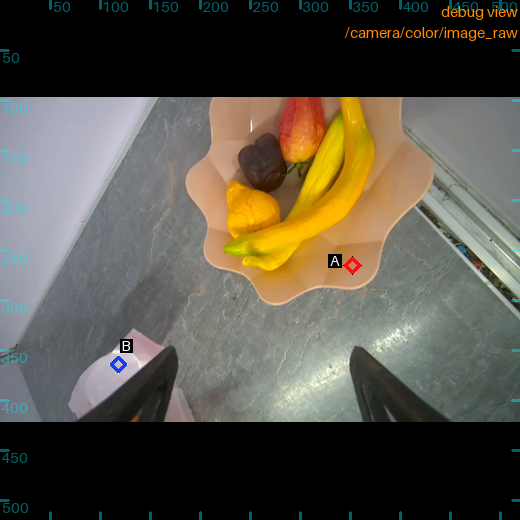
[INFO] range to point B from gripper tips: 10.1 inches
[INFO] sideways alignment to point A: right by 3.7 inches
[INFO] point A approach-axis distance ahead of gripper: 4.0 inches
